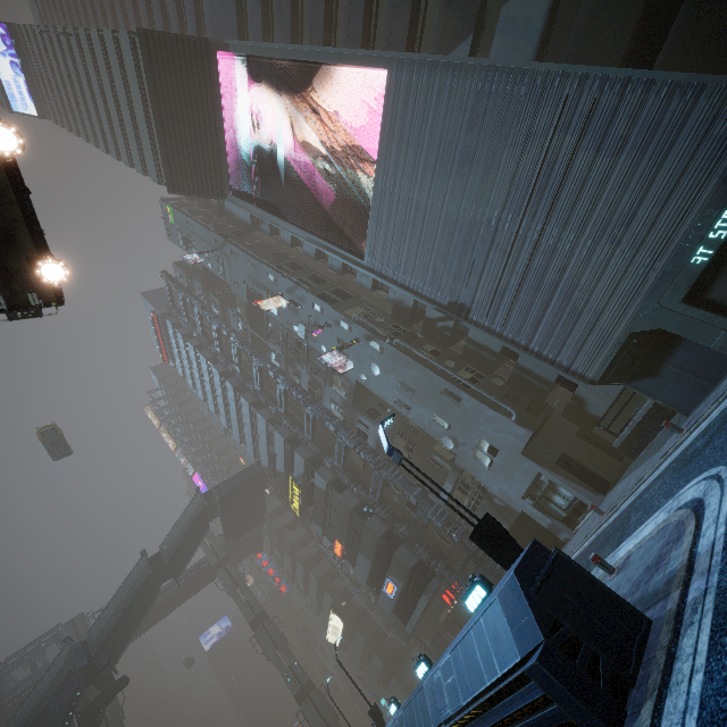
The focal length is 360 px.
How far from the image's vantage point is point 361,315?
84.9ft

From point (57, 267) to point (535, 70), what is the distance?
1465cm

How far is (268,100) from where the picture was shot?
44094mm

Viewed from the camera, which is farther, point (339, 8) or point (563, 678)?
point (339, 8)

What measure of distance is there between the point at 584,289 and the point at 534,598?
10539mm

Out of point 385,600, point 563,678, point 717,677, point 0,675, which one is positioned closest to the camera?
point 717,677

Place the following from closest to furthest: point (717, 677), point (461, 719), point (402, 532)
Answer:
point (717, 677), point (461, 719), point (402, 532)

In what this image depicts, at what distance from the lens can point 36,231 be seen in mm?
7938

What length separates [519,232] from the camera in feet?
44.6

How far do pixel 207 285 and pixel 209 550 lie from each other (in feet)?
117

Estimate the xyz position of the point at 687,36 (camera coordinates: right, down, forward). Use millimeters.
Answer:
(9807, -9876, 10992)

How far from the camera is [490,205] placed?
14.0 metres

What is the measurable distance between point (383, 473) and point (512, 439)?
9.48 m

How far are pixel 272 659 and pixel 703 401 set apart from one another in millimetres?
48861

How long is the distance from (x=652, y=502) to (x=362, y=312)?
1946 cm

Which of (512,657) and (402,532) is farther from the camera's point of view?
(402,532)

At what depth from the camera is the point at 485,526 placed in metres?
8.76

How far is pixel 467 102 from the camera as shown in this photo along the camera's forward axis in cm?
1323

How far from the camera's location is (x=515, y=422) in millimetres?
18703

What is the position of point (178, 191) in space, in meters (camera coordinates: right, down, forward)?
(-13.90, -12.96, 27.38)

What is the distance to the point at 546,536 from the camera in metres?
19.9

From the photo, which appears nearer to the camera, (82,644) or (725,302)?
(725,302)

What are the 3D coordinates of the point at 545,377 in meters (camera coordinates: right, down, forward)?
(9.07, 0.71, 18.08)
